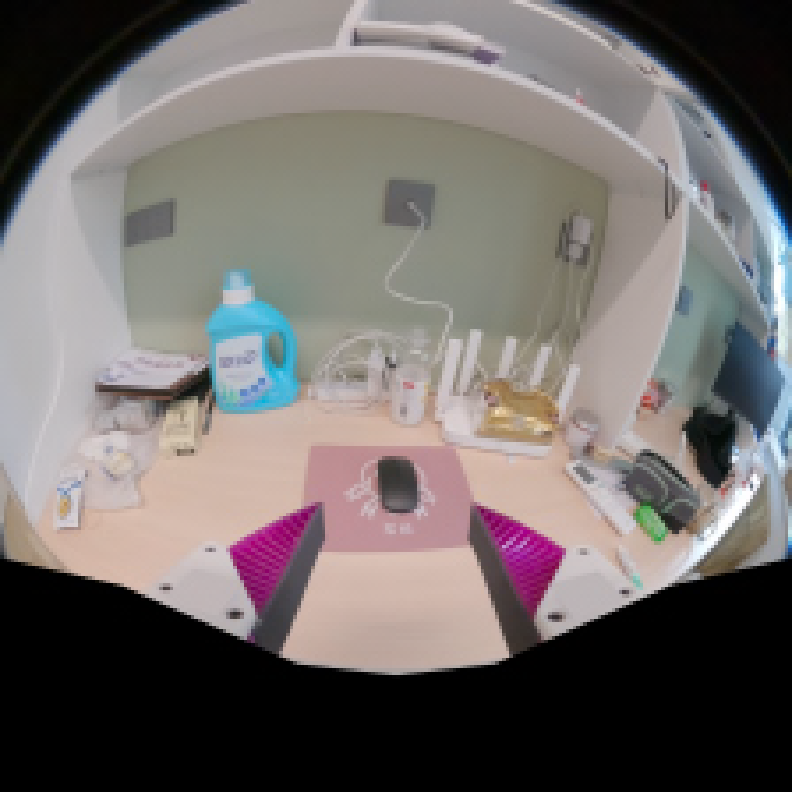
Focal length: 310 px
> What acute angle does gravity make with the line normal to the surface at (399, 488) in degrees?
7
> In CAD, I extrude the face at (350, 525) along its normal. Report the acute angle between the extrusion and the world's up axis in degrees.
0
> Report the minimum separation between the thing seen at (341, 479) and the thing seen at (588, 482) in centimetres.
20.9
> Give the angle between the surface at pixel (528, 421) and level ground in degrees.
56
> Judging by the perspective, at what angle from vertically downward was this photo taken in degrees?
57
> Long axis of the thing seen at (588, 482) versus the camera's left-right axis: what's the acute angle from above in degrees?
67
